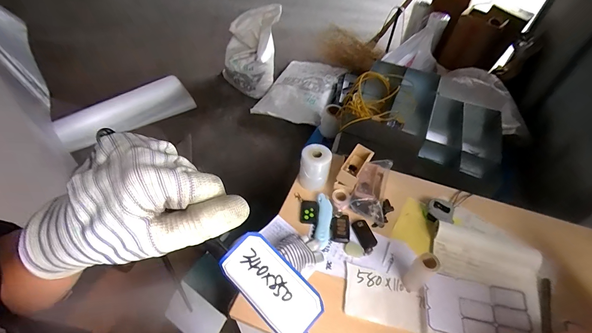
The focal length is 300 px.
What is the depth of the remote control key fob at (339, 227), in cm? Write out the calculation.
Edges: (342, 214), (342, 243)
True size across the line of sight ≈ 6.6 cm
Size in the image = 243 − 214 = 29 px
Distance from the camera = focal length × true size / size in the image = 300 × 6.6 / 29 = 68.3 cm
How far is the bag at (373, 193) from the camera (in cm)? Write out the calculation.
Edges: (383, 159), (375, 226)
True size across the line of sight ≈ 17.0 cm
Size in the image = √((383 − 375)² + (226 − 159)²) = 67 px
Distance from the camera = focal length × true size / size in the image = 300 × 17.0 / 67 = 76.1 cm
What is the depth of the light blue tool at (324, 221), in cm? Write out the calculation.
Edges: (324, 194), (320, 250)
True size across the line of sight ≈ 13.2 cm
Size in the image = √((324 − 320)² + (250 − 194)²) = 56 px
Distance from the camera = focal length × true size / size in the image = 300 × 13.2 / 56 = 70.7 cm
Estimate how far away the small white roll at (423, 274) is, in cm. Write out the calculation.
Edges: (404, 287), (435, 255)
True size across the line of sight ≈ 8.6 cm
Size in the image = √((435 − 404)² + (287 − 255)²) = 45 px
Distance from the camera = focal length × true size / size in the image = 300 × 8.6 / 45 = 57.3 cm
